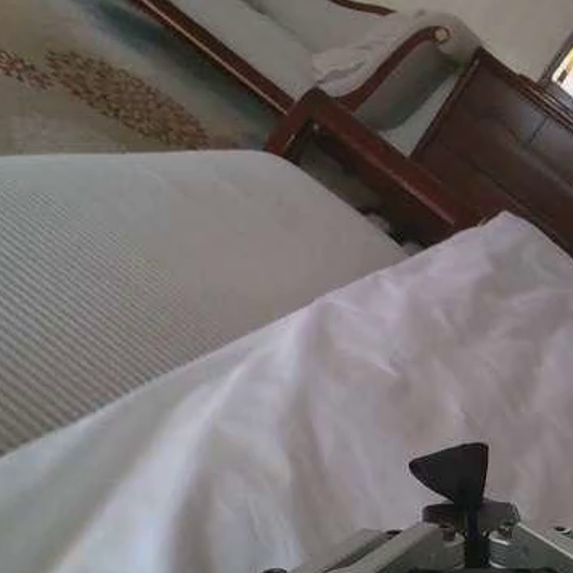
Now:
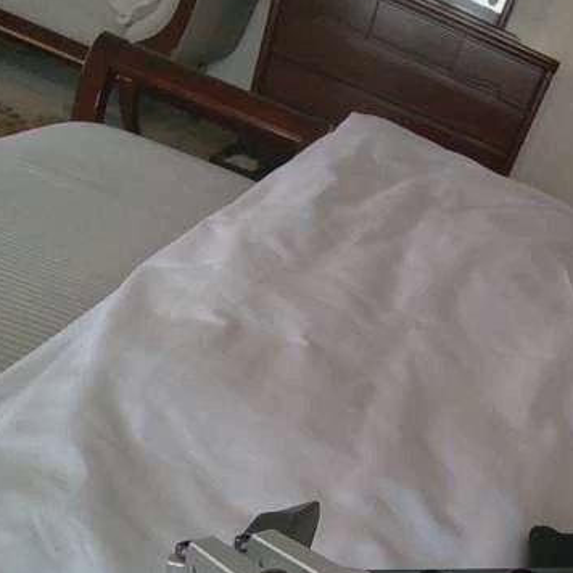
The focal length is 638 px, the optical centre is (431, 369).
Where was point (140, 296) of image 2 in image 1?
[326, 328]
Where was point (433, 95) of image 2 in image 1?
[569, 213]
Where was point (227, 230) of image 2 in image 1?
[397, 289]
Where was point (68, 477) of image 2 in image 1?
[277, 475]
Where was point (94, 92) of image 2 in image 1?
[288, 132]
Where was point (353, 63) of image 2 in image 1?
[505, 165]
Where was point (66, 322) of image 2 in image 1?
[228, 326]
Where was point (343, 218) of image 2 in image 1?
[495, 307]
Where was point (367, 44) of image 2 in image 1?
[523, 152]
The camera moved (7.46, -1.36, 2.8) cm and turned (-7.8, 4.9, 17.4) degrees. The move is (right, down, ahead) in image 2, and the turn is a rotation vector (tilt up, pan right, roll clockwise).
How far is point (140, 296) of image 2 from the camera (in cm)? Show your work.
Same point in image 1: (326, 328)
Lens distortion: small
Without the rotation = (326, 328) rotated by (7.8, -4.9, -17.4) degrees = (247, 282)
Parallax in x = 247 - 140 = 107 px
Pixels from centre = 247 - 431 = -184 px
Depth = (focal length * move right - pixels from centre * move ahead) / parallax = (638 * 7.46 - (-184) * 2.8) / 107 = (4759.48 - (-515.2)) / 107 = 5274.68 / 107 = 49.3 cm
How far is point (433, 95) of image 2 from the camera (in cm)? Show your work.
Same point in image 1: (569, 213)
Lens distortion: small
Without the rotation = (569, 213) rotated by (7.8, -4.9, -17.4) degrees = (451, 93)
Parallax in x = 451 - 433 = 18 px
Pixels from centre = 451 - 431 = 20 px
Depth = (focal length * move right - pixels from centre * move ahead) / parallax = (638 * 7.46 - 20 * 2.8) / 18 = (4759.48 - 56) / 18 = 4703.48 / 18 = 261.3 cm
